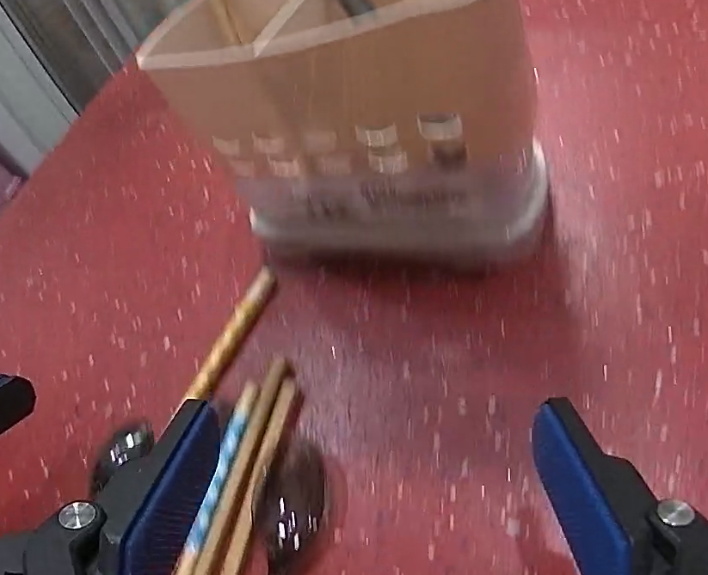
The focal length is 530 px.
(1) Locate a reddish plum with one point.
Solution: I can't tell, because I don't see any reddish plum.
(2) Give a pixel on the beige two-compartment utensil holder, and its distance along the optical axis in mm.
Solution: <378, 90>, 176 mm
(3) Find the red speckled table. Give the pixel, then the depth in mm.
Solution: <689, 202>, 216 mm
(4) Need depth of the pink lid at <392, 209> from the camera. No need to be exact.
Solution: No pink lid in view, so I can't say.
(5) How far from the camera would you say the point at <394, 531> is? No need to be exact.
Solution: 182 mm.
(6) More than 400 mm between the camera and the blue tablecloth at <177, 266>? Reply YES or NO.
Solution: This photo doesn't show any blue tablecloth.
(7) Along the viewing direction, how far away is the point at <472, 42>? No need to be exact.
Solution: 150 mm.
